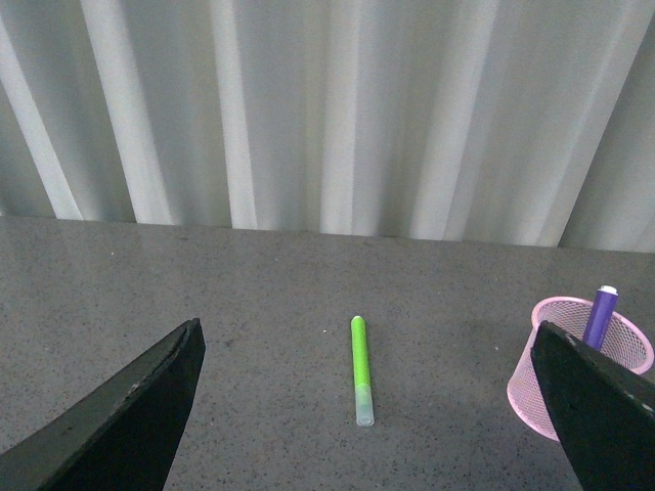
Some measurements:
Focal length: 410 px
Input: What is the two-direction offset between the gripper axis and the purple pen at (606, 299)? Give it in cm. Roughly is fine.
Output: right by 23, then down by 14
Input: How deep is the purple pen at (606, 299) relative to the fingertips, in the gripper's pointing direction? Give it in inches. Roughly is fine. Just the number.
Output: 8
